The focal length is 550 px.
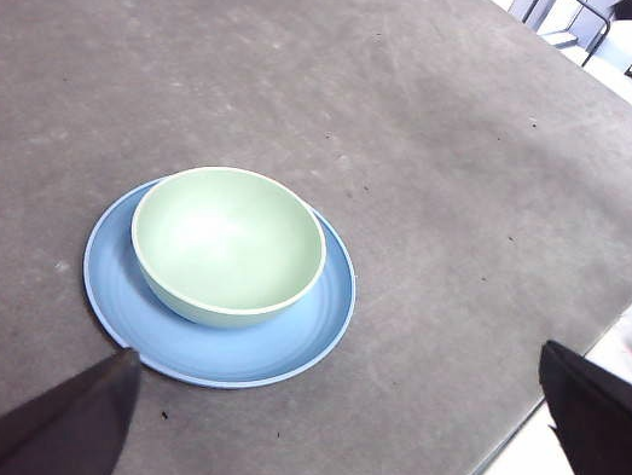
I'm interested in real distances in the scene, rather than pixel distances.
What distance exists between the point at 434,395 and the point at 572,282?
0.772 ft

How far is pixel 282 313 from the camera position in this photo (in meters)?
0.427

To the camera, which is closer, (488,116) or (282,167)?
(282,167)

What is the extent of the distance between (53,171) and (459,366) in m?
0.372

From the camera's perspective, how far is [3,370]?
1.150 feet

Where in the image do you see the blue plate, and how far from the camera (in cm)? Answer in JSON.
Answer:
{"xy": [299, 337], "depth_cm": 41.8}

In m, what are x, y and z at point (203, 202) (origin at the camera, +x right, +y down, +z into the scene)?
(-0.091, -0.028, 0.448)

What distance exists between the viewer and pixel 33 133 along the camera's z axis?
1.595 feet

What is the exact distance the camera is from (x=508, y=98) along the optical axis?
79.5cm

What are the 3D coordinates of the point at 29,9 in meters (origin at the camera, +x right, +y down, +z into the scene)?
(-0.306, -0.245, 0.602)

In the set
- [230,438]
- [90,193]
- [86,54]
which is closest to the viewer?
[230,438]

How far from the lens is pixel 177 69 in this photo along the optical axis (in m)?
0.608

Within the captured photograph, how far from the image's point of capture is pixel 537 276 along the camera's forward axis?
0.552m

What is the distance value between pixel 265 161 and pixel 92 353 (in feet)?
0.827

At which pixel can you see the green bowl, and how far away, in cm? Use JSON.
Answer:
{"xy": [226, 243], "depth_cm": 45.3}

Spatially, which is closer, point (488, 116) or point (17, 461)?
point (17, 461)

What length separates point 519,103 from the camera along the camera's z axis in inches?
31.35

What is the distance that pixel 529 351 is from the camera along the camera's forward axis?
48.3 centimetres

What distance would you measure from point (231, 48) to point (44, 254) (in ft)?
1.195
